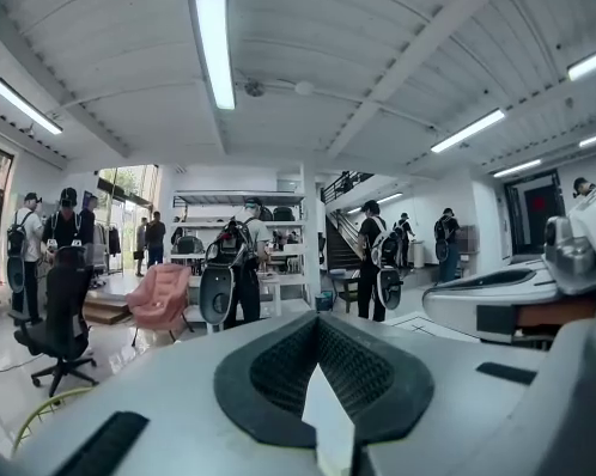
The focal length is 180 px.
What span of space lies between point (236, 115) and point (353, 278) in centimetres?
263.8

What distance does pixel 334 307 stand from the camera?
9.287ft

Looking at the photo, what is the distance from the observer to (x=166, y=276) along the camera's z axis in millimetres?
2059

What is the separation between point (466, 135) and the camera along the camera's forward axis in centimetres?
160.4

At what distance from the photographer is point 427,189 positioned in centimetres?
398.9

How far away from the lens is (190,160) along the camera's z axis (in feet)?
8.75

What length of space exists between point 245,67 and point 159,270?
8.407ft

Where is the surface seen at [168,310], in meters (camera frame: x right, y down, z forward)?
(-1.364, 0.768, 1.638)

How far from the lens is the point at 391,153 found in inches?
118.63

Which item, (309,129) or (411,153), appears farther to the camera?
(411,153)

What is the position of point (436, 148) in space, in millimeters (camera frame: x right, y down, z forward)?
(2033, -1311, 2040)

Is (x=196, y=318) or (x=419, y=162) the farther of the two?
(x=419, y=162)

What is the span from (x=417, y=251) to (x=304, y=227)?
335.6 centimetres

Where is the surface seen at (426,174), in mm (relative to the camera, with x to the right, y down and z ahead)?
(3074, -1520, 3545)

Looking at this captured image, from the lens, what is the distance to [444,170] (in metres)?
3.43

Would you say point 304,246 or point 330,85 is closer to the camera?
point 330,85

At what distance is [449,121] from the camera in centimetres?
181.7

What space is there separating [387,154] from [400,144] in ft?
1.43

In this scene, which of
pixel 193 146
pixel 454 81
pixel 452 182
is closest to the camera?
pixel 454 81

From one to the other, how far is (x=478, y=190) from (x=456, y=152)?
1191mm

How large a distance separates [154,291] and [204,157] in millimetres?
2174

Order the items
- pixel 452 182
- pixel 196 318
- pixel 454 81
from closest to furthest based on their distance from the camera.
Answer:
pixel 454 81 < pixel 196 318 < pixel 452 182

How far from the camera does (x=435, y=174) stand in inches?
141.11
